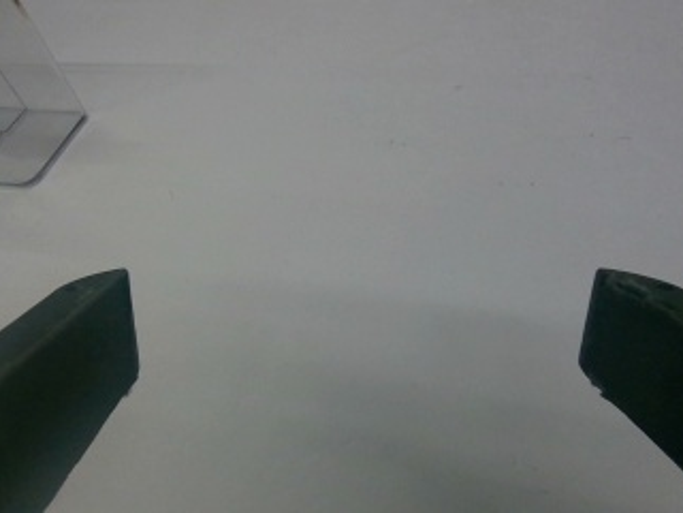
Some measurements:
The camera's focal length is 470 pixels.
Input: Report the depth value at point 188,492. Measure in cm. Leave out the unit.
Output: 13.2
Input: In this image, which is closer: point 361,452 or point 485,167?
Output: point 361,452
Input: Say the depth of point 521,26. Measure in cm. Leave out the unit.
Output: 26.2
